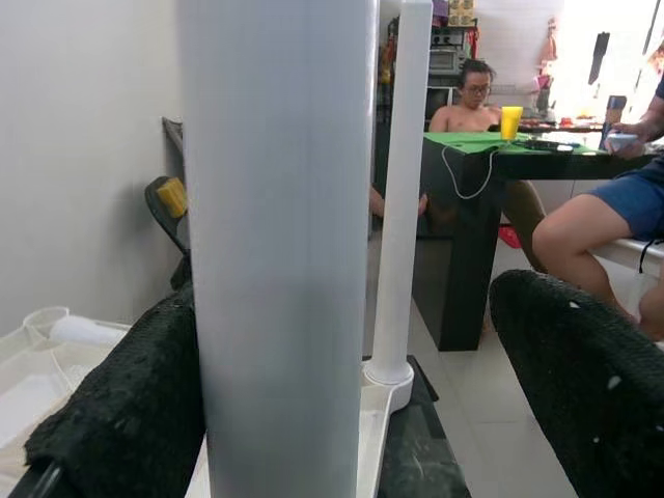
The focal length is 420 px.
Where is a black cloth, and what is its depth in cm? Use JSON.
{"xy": [126, 438], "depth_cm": 5.7}
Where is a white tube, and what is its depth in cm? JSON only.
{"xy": [277, 73], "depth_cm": 6.1}
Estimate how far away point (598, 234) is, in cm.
104.6
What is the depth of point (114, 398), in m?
0.058
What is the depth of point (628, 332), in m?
0.067
